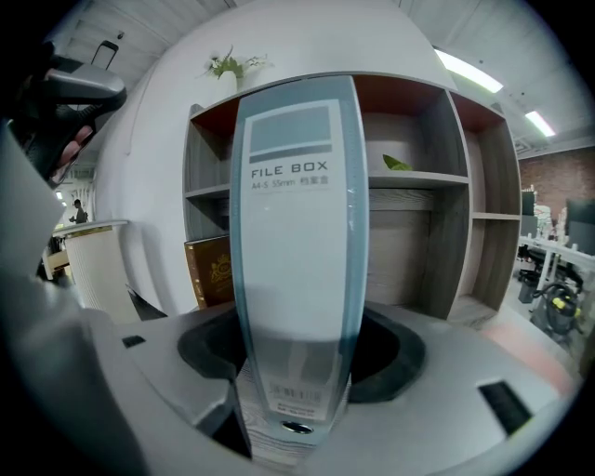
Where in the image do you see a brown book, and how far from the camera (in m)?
(208,269), 0.298 m

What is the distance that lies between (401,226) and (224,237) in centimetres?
46.4

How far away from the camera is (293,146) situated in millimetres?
50

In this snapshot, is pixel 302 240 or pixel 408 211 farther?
pixel 408 211

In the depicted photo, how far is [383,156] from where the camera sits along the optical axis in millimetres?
270

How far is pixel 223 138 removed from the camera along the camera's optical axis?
1.243ft

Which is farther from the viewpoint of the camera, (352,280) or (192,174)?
(192,174)

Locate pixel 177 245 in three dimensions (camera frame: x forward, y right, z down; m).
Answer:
(0.516, -0.561, 0.060)

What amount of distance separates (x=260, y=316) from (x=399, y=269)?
40.6 cm

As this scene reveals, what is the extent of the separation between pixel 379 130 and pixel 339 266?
1.369 ft

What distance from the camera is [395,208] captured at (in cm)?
30.7

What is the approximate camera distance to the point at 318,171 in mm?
49

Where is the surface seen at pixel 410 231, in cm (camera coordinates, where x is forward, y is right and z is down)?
(31.4, 29.0, -0.2)

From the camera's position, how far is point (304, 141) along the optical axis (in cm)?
4.9

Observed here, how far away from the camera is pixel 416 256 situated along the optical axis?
0.319 m

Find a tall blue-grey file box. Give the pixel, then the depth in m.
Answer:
(295, 232), 0.054 m

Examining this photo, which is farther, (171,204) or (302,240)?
(171,204)

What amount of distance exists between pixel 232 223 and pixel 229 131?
0.469m

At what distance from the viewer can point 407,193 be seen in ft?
0.946
